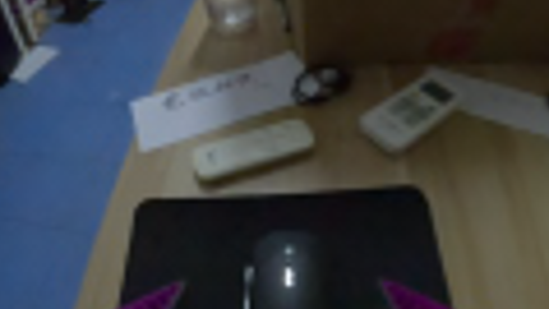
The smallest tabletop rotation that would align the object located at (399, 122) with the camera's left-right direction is 34 deg.
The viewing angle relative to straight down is 42 deg.
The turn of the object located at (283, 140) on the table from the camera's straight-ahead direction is 73 deg.
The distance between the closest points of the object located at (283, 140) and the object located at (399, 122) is 49 mm.
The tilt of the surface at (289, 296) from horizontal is 5 deg.
